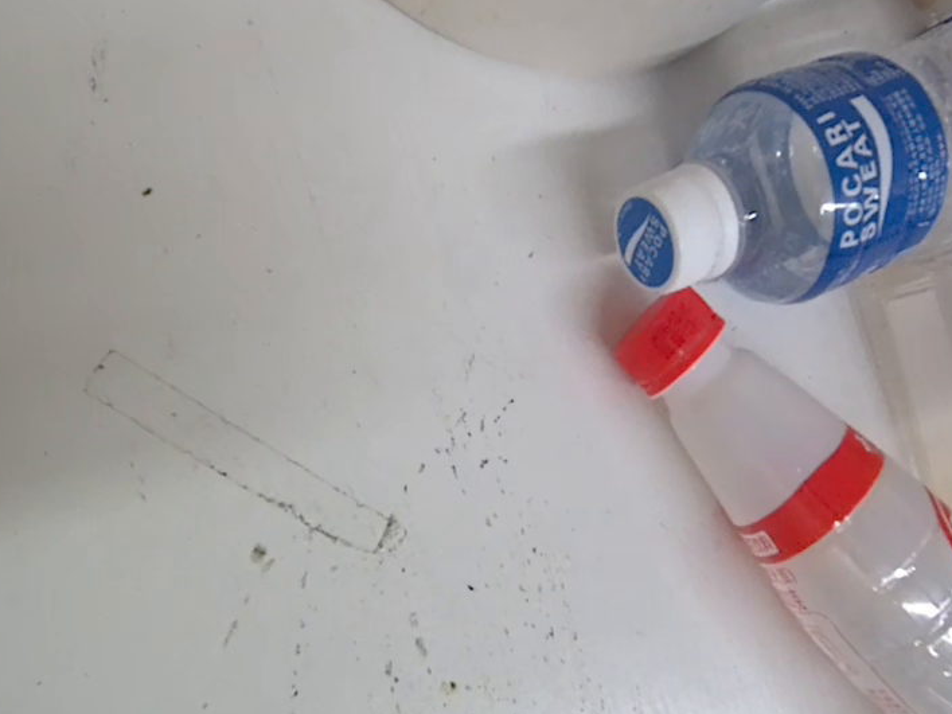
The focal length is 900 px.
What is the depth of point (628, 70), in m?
0.287
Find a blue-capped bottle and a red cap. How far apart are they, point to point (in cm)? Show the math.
Blue-capped bottle: at (865, 156), depth ~ 24.2 cm
Red cap: at (677, 330), depth ~ 25.5 cm
Gap across the image ~ 6.4 cm
Depth gap = 25.5 - 24.2 = 1.3 cm
Total distance = sqrt(gap across the image**2 + depth gap**2) = sqrt(6.4**2 + 1.3**2) = 6.5 cm
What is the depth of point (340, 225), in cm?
25.0
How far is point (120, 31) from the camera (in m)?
0.233
